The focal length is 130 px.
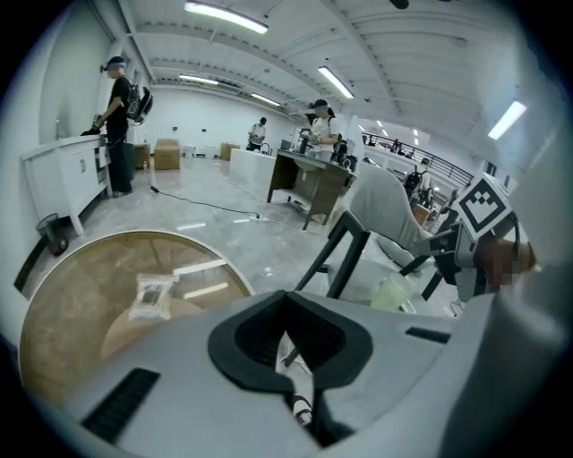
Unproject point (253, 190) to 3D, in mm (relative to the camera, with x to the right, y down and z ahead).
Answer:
(-528, -610, 2256)

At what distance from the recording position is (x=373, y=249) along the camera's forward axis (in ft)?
5.161

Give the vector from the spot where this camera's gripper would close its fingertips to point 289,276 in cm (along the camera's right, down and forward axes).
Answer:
(2.7, 29.7, 79.5)

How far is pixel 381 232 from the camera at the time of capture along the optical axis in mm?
554

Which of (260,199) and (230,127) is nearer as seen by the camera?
(260,199)

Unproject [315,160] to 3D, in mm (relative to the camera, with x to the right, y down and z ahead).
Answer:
(302, -644, 1228)

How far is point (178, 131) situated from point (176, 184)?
395.0 cm

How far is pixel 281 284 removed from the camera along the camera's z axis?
0.839 meters

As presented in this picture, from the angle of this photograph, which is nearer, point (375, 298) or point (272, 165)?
point (375, 298)

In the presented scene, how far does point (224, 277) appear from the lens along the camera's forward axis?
0.289 meters

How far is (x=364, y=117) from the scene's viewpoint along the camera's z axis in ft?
11.338

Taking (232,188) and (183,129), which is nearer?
(232,188)

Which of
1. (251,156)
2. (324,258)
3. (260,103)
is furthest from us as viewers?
(260,103)

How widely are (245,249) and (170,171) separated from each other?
276.4cm

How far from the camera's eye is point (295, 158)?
1.418m

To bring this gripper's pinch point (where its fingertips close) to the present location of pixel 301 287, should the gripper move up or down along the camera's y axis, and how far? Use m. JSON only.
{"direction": "down", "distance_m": 0.236}

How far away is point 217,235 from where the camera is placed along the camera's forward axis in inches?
41.74

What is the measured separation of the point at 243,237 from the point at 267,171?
1.970 metres

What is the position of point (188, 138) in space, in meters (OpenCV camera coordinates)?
(-3.574, -3.292, 3.886)

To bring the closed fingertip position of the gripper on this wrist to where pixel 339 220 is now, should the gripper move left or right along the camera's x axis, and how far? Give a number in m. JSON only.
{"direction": "right", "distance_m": 0.144}

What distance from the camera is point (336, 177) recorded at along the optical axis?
52.14 inches

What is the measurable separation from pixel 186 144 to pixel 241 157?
3.297 meters

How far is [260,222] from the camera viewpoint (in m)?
1.429

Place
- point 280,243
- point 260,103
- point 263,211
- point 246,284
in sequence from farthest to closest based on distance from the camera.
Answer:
point 260,103, point 263,211, point 280,243, point 246,284

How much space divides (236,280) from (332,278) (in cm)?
27.9

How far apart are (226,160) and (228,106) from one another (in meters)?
2.247

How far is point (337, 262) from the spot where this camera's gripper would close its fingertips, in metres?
0.399
